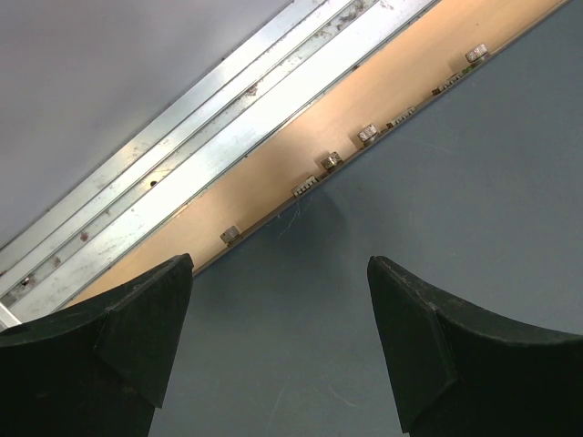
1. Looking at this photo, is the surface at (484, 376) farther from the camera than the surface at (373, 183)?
no
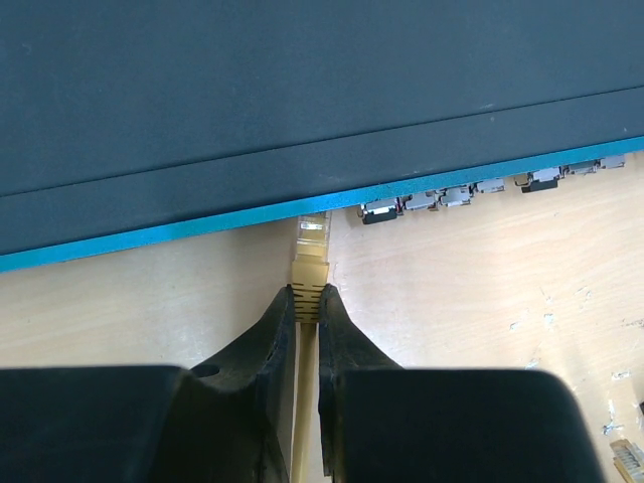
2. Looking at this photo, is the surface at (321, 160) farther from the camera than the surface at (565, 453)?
yes
